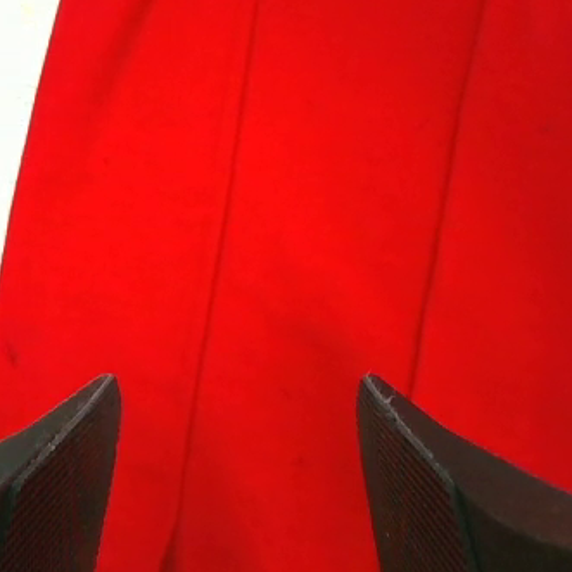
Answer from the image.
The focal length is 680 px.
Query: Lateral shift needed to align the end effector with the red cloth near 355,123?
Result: The left/right gap between the gripper fingers and the red cloth near 355,123 measures 1.8 in to the right.
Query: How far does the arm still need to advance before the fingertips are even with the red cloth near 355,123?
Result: The gripper's remaining advance to be level with the red cloth near 355,123 is 6.0 in.
